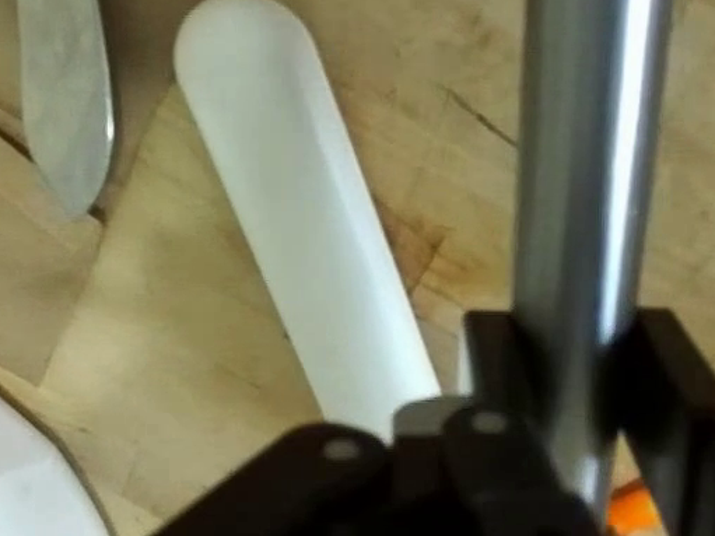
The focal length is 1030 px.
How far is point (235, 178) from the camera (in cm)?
21.2
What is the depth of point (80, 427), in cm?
29.4
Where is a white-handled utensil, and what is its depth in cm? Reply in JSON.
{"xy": [311, 212], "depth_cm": 21.1}
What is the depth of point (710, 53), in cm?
18.1
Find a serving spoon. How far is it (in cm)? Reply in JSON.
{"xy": [595, 100], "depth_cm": 13.8}
